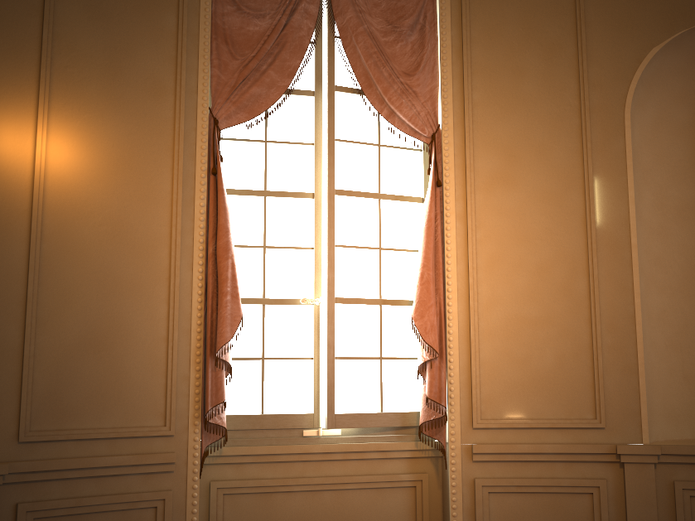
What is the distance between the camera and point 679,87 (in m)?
4.26

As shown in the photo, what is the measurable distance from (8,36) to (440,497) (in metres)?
3.25

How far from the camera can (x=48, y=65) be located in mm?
3632

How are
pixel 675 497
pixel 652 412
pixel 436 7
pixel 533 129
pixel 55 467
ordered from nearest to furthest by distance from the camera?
pixel 55 467, pixel 675 497, pixel 652 412, pixel 533 129, pixel 436 7

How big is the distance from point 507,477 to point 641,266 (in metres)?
1.37

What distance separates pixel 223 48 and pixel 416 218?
1443mm

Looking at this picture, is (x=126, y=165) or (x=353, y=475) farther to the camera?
(x=353, y=475)

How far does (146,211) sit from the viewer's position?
3782mm

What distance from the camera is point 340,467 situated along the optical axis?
4.07m

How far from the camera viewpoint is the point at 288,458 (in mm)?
4004

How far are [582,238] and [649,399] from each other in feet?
3.08

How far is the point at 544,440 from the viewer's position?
12.7ft

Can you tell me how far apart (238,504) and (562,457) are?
174 centimetres

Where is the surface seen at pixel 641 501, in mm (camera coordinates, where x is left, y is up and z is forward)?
(-1503, -1233, 3661)

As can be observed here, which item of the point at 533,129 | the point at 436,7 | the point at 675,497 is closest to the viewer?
the point at 675,497

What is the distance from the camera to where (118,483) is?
3.52 meters

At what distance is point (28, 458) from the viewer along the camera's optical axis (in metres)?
3.34

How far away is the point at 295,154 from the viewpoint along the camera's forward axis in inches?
170

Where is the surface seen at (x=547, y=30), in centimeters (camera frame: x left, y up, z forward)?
(-116, 133, 424)

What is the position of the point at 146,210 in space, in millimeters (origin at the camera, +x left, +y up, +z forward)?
(1018, 251, 3784)

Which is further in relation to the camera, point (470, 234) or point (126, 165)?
point (470, 234)

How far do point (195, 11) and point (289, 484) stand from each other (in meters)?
2.62

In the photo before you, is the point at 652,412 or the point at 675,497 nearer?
the point at 675,497
